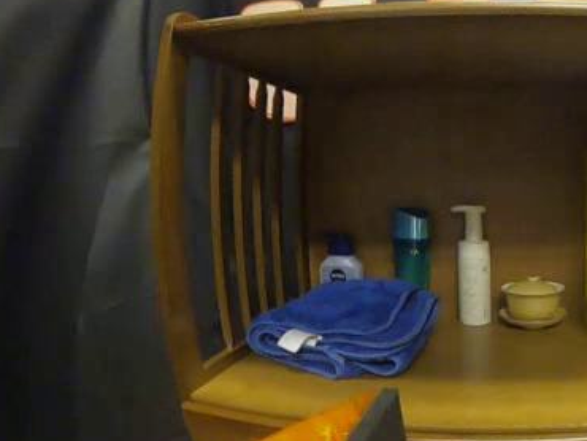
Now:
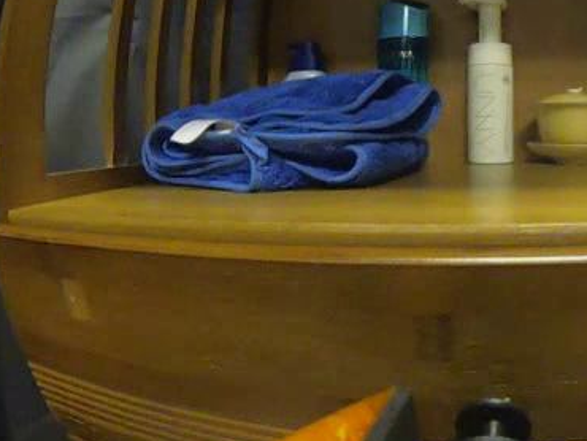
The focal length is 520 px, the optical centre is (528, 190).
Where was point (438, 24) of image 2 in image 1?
[436, 223]
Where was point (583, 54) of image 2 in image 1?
[542, 241]
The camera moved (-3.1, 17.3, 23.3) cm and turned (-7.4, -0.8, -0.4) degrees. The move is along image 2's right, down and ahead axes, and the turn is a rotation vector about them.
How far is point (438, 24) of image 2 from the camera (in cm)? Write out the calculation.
Match in image 1: (436, 223)
Lens distortion: too large to triangulate
Depth by eye ≈ 59.1 cm
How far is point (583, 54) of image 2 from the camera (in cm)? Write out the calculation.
Match in image 1: (542, 241)
Lens distortion: too large to triangulate
Depth by eye ≈ 60.0 cm
